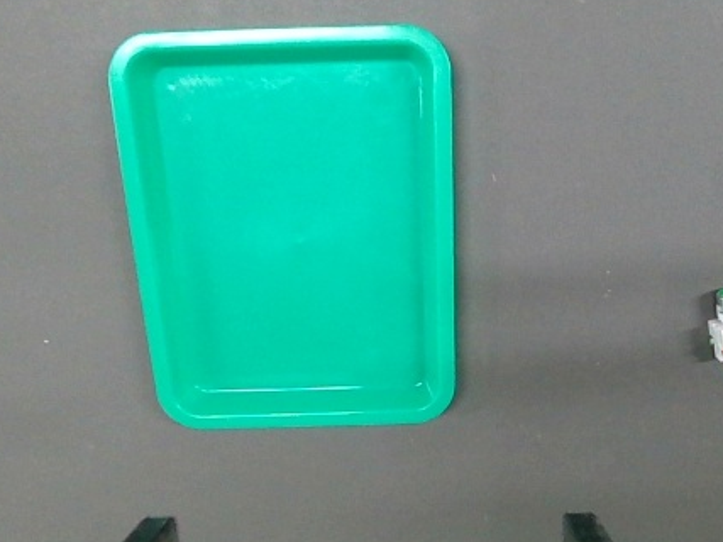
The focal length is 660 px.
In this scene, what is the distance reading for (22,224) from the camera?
0.591 metres

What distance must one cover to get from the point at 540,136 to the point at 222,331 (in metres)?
0.325

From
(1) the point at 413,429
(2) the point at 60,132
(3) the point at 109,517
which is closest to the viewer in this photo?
(2) the point at 60,132

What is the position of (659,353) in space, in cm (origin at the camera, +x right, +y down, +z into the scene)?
(27.4, 7.5, 57.9)

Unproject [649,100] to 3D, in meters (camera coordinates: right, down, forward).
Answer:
(0.236, -0.140, 0.528)

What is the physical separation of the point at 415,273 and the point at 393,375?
0.098m

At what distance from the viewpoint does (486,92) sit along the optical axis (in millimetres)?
537

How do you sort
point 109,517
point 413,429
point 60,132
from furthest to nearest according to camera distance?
point 109,517 → point 413,429 → point 60,132

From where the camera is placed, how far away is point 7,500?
25.98 inches

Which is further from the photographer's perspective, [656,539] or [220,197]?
[656,539]

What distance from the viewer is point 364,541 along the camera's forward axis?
0.646 meters

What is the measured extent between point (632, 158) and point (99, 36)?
44.5 centimetres

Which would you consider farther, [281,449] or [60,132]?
[281,449]

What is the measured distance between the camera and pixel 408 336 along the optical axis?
1.931 ft

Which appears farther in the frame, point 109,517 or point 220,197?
point 109,517

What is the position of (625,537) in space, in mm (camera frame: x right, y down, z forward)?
(266, 269, 627)

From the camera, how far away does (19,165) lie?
57.9cm

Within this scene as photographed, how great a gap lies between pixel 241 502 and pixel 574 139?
1.510 feet

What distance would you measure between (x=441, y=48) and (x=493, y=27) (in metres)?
0.055

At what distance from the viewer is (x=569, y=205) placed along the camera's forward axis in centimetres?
55.3

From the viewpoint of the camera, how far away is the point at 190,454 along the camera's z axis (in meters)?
0.635

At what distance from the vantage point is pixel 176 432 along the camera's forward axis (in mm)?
630

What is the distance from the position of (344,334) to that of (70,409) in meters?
0.271
